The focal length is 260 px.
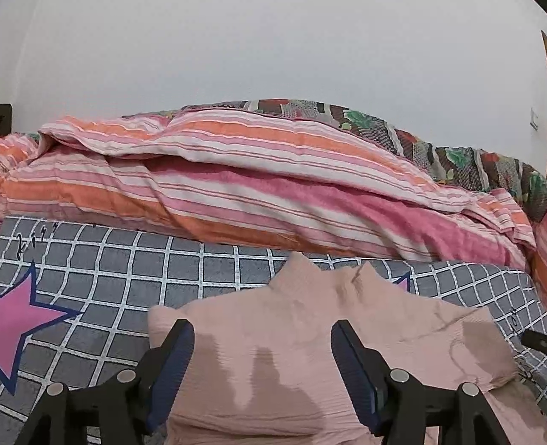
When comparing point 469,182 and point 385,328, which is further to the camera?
point 469,182

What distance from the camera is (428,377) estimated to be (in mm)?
175

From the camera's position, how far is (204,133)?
34.0 cm

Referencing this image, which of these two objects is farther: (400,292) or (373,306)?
(400,292)

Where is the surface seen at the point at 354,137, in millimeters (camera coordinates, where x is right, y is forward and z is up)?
(143, 435, 154)

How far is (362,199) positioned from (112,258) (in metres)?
0.335

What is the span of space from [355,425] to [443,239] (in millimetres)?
354

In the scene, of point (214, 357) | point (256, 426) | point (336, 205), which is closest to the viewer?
point (256, 426)

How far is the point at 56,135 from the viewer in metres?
0.302

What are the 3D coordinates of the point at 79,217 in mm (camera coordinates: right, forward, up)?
(-287, 313, 18)

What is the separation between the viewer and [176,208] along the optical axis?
1.075ft

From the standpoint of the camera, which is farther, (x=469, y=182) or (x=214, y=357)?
(x=469, y=182)

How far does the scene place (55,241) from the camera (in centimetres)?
25.1

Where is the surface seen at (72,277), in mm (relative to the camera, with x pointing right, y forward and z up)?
(-234, 234, -55)

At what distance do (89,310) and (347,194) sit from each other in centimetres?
34.9

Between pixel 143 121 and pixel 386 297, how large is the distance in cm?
46.4

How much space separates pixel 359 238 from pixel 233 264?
18.3cm

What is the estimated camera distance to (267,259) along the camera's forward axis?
31.8 cm

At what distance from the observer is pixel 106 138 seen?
1.067 ft

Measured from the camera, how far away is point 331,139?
391 mm

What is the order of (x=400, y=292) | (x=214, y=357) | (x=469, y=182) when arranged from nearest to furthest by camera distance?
1. (x=214, y=357)
2. (x=400, y=292)
3. (x=469, y=182)

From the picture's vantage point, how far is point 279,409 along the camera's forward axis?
0.133 m

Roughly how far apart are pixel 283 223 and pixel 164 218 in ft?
0.526
